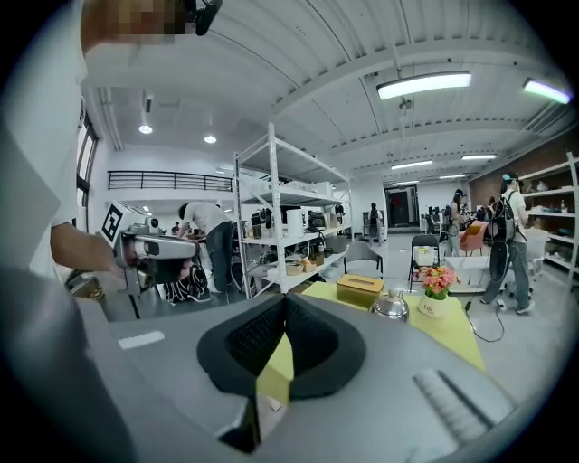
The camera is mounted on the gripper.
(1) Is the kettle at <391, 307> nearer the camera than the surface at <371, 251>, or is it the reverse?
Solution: the kettle at <391, 307>
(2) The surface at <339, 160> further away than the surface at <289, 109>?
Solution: yes
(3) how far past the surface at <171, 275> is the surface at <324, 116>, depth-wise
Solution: ~174 cm
